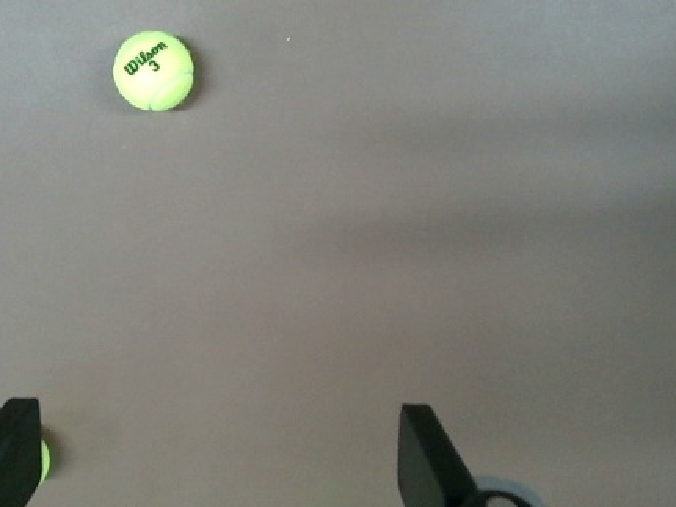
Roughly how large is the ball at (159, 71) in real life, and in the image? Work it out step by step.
Real size: about 6.8 cm
Edge pixels: (113, 71), (193, 71)
Size in the image = 193 - 113 = 80 px
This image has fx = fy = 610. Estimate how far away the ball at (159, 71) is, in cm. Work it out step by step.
Distance = focal length * real size / size in the image = 610 * 6.8 / 80 = 51.9 cm
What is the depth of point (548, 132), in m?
0.571
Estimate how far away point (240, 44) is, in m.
0.555
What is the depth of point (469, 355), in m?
0.621
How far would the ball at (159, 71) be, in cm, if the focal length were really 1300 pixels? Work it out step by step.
Distance = focal length * real size / size in the image = 1300 * 6.8 / 80 = 110.5 cm
